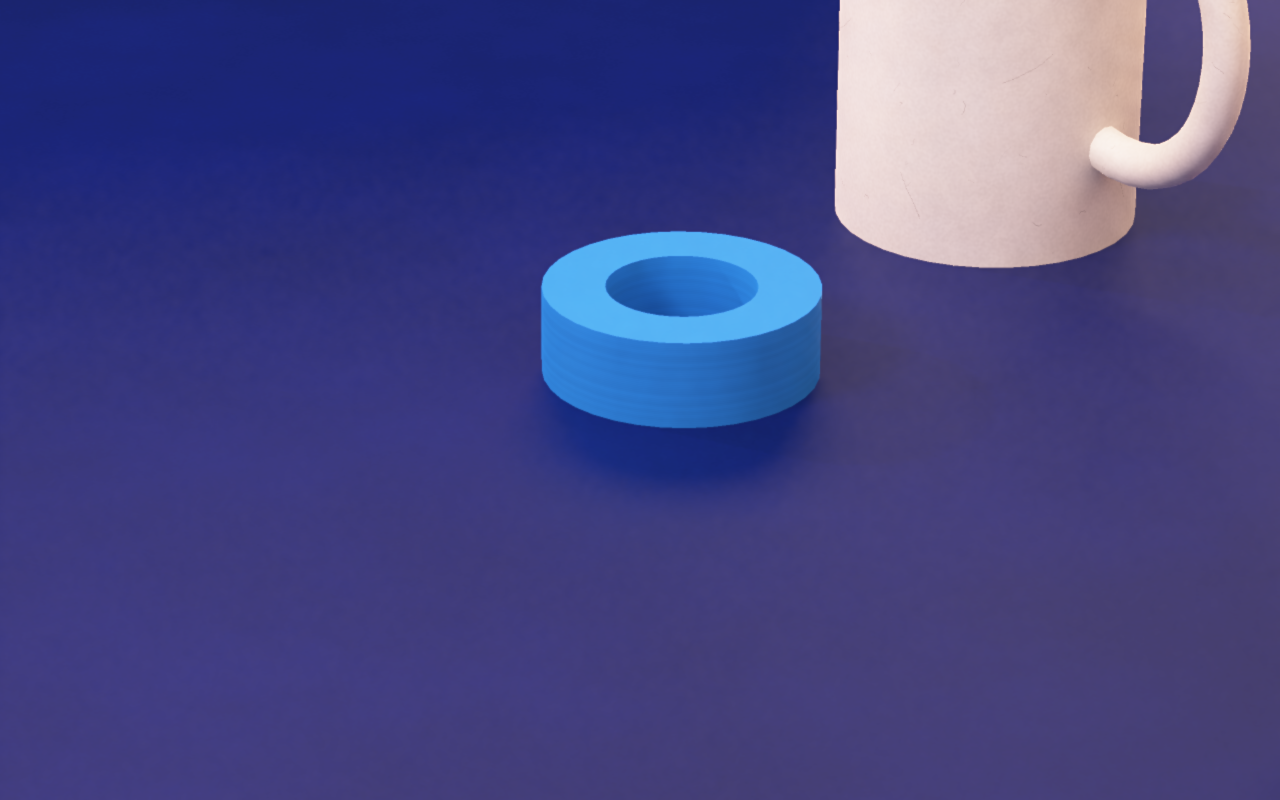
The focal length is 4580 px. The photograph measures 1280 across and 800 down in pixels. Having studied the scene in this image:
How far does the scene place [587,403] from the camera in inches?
37.07

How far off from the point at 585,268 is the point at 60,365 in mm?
112

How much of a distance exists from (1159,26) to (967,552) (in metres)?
0.302

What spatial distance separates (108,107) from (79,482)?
20.6 centimetres

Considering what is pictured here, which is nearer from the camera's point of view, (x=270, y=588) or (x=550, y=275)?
(x=270, y=588)

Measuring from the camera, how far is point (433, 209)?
1.041m

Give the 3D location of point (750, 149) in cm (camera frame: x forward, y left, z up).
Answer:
(107.5, -2.6, 5.9)

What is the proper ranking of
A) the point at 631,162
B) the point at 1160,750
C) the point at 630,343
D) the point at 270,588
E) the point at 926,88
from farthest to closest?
1. the point at 631,162
2. the point at 926,88
3. the point at 630,343
4. the point at 270,588
5. the point at 1160,750

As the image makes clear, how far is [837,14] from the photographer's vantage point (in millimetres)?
1159

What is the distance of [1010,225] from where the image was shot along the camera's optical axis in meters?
1.008

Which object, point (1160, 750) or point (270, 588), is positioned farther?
point (270, 588)

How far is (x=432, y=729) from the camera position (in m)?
0.820

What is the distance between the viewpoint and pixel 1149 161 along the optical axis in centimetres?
99.6

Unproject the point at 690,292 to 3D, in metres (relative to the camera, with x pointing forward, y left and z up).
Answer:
(0.972, -0.011, 0.023)

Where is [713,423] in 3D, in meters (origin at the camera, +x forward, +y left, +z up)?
(0.936, -0.015, -0.005)

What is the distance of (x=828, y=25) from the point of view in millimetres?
1152

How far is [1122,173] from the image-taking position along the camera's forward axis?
39.47 inches

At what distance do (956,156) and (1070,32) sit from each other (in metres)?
0.037

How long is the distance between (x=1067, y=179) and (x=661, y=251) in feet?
0.322

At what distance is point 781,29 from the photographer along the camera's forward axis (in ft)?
3.770

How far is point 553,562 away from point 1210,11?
7.88 inches

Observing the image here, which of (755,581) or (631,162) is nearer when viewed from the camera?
(755,581)

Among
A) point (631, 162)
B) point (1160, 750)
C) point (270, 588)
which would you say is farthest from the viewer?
point (631, 162)
